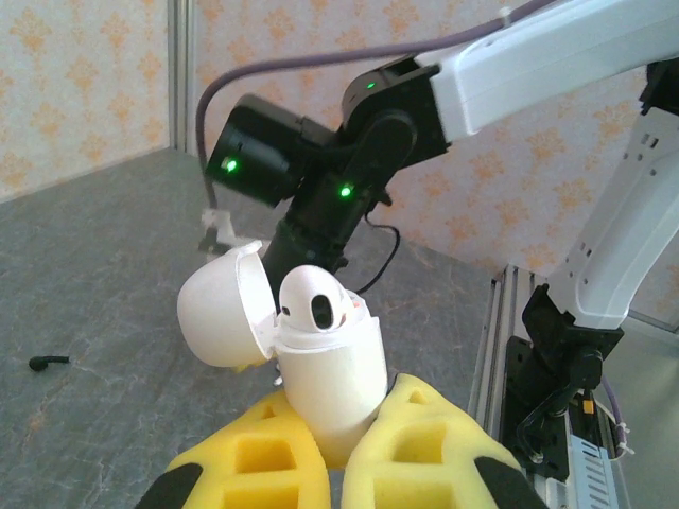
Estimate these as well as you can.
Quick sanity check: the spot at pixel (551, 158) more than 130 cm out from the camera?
no
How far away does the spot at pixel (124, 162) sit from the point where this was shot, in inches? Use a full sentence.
Along the camera's viewing axis, the spot at pixel (124, 162) is 31.0 in out.
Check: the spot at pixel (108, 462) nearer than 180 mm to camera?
no
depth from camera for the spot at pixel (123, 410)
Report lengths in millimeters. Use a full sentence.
The spot at pixel (123, 410) is at a depth of 385 mm.
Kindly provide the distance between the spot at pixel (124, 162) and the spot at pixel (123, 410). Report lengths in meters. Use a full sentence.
The 3D distance between the spot at pixel (124, 162) and the spot at pixel (123, 410) comes to 0.554 m.
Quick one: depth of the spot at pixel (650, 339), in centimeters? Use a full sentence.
The spot at pixel (650, 339) has a depth from the camera of 67.0 cm.
